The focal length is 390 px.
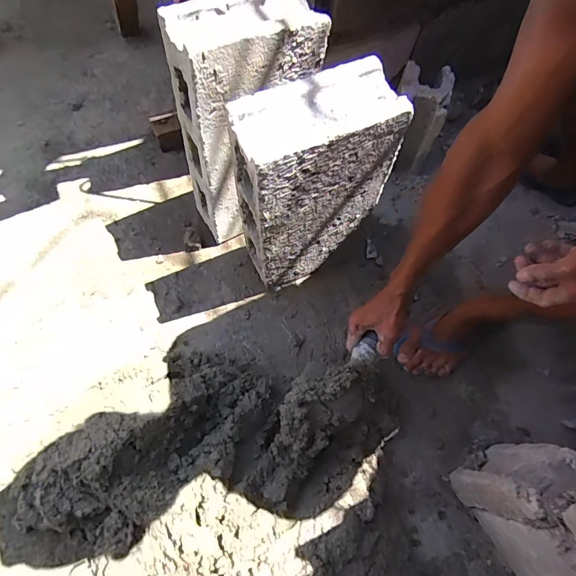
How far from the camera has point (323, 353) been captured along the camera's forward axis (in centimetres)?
72.7

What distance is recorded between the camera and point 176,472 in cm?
54.7

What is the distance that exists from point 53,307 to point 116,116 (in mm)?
471

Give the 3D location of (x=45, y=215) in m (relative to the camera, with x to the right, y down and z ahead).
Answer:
(-0.499, -0.148, 0.809)

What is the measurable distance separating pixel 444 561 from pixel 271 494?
0.992ft

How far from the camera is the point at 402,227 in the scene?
85.1 centimetres

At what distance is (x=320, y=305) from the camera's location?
76.8 cm

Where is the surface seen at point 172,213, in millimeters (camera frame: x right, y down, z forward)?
(-241, -157, 824)

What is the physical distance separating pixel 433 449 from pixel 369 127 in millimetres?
537

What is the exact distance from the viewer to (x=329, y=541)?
0.517 metres

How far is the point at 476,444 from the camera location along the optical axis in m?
0.684

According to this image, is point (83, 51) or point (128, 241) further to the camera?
point (83, 51)

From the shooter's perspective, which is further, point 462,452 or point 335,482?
point 462,452

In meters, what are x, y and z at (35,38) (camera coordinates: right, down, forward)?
(-0.626, -0.617, 0.975)

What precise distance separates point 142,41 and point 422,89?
0.710m

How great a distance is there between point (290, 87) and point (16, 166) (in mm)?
704

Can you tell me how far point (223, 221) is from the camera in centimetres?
74.1

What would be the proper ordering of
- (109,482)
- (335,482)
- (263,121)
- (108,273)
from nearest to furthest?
(263,121), (109,482), (335,482), (108,273)

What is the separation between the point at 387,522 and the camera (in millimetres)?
586

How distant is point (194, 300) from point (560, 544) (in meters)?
0.632

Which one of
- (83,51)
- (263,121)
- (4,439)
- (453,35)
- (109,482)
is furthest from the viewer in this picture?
(83,51)

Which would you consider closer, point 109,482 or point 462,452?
point 109,482

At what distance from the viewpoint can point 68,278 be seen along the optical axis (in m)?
0.750
